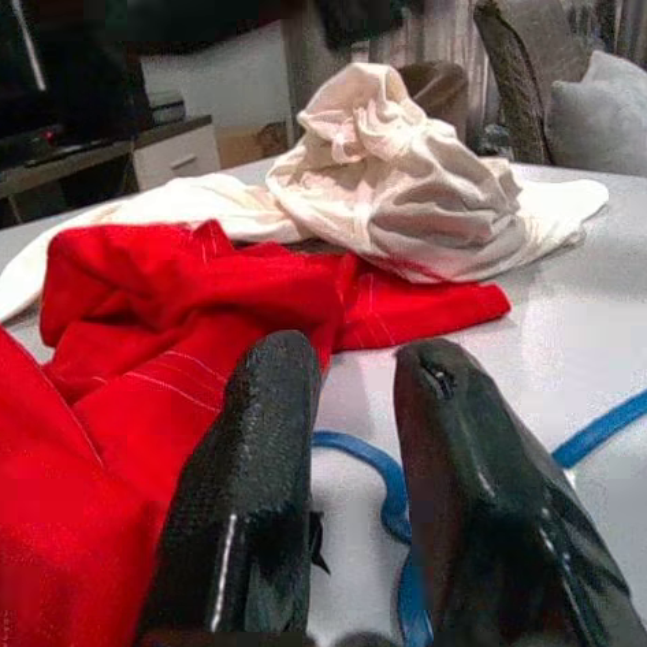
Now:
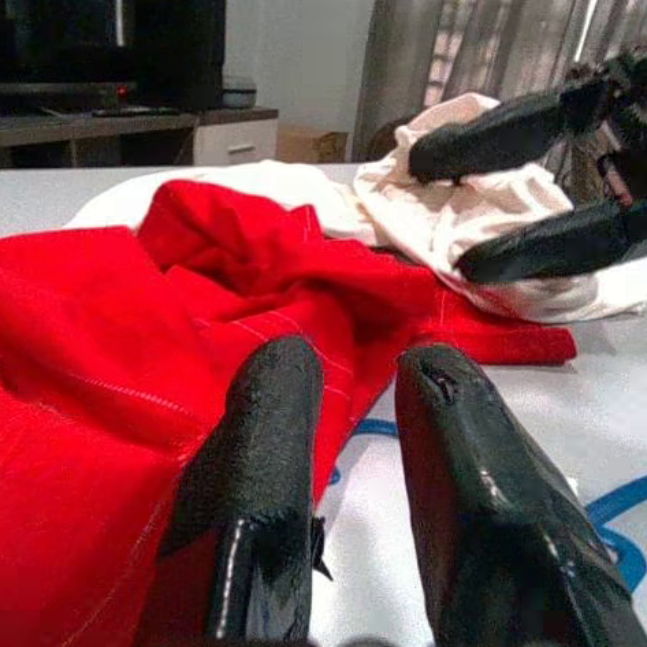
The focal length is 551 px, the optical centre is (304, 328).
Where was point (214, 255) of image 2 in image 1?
[118, 298]
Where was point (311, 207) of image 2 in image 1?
[214, 221]
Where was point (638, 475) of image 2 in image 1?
[581, 424]
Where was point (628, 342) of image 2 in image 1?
[567, 278]
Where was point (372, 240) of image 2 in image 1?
[295, 234]
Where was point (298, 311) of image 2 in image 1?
[197, 342]
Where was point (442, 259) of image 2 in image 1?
[364, 239]
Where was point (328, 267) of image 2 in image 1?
[220, 288]
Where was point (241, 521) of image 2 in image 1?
on the gripper
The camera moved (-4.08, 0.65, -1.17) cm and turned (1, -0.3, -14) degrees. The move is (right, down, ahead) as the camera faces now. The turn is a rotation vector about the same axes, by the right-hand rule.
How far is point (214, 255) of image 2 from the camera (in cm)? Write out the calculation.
Same point in image 1: (118, 298)
Lens distortion: small
With the camera's turn undone = (118, 298) rotated by (-1, 0.3, 14) degrees = (133, 264)
Shift in x = 133 - 214 = -81 px
Pixels from centre = 133 - 304 = -171 px
Depth = (focal length · move right - pixels from centre · move ahead) / shift = (551 · (-4.08) - (-171) · (-1.17)) / (-81) = (-2248.08 - 200.07) / (-81) = -2448.15 / (-81) = 30.2 cm
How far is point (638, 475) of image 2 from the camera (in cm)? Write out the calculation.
Same point in image 1: (581, 424)
Lens distortion: small
With the camera's turn undone = (581, 424) rotated by (-1, 0.3, 14) degrees = (553, 499)
Shift in x = 553 - 638 = -85 px
Pixels from centre = 553 - 304 = 249 px
Depth = (focal length · move right - pixels from centre · move ahead) / shift = (551 · (-4.08) - 249 · (-1.17)) / (-85) = (-2248.08 - (-291.33)) / (-85) = -1956.75 / (-85) = 23.0 cm
